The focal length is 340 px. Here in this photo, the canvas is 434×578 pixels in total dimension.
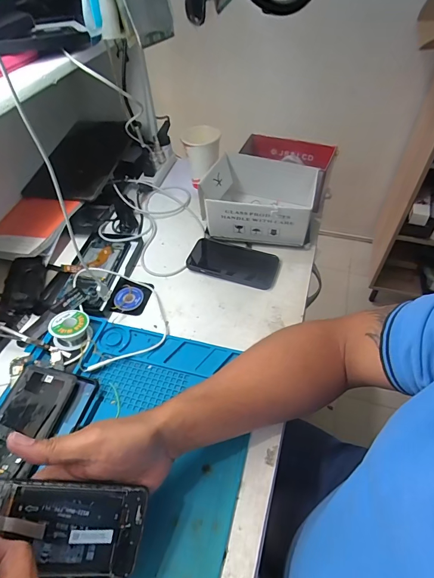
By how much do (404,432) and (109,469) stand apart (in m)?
0.253

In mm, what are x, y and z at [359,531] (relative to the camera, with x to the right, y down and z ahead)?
(125, 214, 304)

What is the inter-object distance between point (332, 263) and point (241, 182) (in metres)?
1.020

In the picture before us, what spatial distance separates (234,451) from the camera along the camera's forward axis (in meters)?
0.401

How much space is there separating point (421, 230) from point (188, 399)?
1072mm

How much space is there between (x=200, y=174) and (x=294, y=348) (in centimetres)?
48.5

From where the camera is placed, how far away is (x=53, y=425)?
16.27 inches

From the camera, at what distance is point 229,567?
0.336 m

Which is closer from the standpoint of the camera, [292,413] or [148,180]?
[292,413]

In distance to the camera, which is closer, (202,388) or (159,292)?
(202,388)

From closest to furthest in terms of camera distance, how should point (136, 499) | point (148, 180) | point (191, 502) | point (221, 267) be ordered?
point (136, 499) < point (191, 502) < point (221, 267) < point (148, 180)

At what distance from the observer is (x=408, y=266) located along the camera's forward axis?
130.8 cm

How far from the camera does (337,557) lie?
317mm

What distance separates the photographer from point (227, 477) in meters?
0.384

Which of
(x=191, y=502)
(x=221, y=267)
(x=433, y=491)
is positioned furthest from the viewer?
(x=221, y=267)

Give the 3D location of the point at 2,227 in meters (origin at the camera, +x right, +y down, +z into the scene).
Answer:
(-0.463, -0.132, 0.741)

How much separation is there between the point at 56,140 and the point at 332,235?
4.356ft

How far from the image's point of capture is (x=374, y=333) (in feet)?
1.183

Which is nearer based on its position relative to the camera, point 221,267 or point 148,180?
point 221,267

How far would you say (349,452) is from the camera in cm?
58.1

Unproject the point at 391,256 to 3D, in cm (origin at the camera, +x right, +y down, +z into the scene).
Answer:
(64.2, -11.9, 126.2)

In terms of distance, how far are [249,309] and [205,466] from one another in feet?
0.766

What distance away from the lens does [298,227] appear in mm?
583
